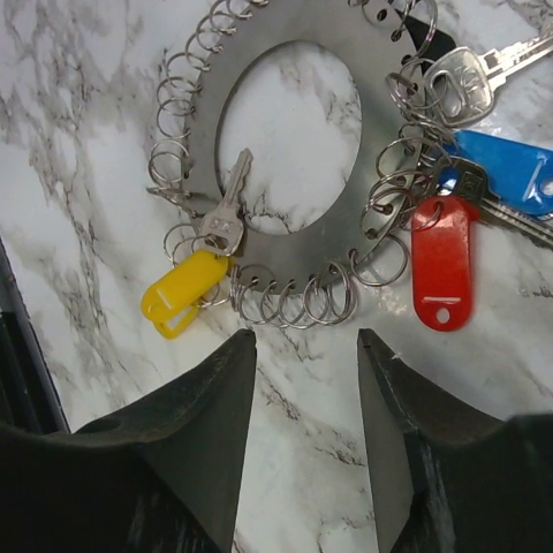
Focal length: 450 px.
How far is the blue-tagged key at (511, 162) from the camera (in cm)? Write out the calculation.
Actual size ≈ 1.9 cm
Endpoints: (500, 197), (518, 143)
Size in pixels = √((518 − 500)² + (197 − 143)²) = 57 px
Distance = focal length × actual size ÷ size in pixels = 450 × 1.9 ÷ 57 = 15.0 cm
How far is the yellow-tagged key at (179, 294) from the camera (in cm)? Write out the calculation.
Actual size ≈ 4.5 cm
Endpoints: (152, 322), (218, 256)
Size in pixels = √((218 − 152)² + (322 − 256)²) = 93 px
Distance = focal length × actual size ÷ size in pixels = 450 × 4.5 ÷ 93 = 21.8 cm
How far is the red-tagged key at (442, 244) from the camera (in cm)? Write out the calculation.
Actual size ≈ 4.8 cm
Endpoints: (439, 329), (445, 197)
Size in pixels = √((445 − 439)² + (329 − 197)²) = 132 px
Distance = focal length × actual size ÷ size in pixels = 450 × 4.8 ÷ 132 = 16.4 cm
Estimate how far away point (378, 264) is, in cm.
18.4
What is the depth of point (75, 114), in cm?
31.0
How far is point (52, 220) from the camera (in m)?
0.323
